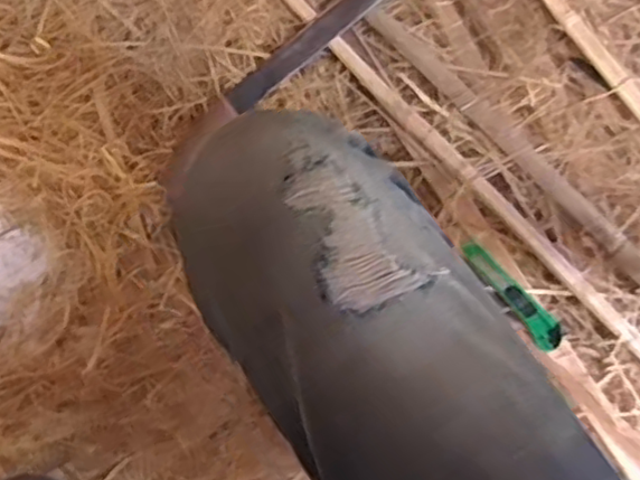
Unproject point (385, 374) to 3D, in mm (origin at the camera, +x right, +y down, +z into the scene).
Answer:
(28, 64, 366)

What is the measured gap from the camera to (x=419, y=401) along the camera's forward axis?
1.218 ft

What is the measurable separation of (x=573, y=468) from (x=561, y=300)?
0.46 metres

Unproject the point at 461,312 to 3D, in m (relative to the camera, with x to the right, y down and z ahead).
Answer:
(0.065, 0.034, 0.376)

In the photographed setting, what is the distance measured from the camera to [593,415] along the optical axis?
0.85 metres

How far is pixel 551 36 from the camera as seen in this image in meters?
0.89

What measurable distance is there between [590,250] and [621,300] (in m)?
0.06

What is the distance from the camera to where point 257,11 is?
82.2 cm

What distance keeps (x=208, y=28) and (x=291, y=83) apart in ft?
0.38

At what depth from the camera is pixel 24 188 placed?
0.77m

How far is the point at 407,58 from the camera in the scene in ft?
2.80

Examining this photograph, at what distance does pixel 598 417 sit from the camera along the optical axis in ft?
2.77

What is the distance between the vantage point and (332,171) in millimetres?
352

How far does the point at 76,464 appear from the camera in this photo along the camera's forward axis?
78.1 cm

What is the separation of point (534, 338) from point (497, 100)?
0.27 metres

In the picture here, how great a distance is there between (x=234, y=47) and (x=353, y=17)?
0.15 m

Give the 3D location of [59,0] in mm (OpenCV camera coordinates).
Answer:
(-309, -286, 773)

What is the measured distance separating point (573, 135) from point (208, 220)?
0.64m
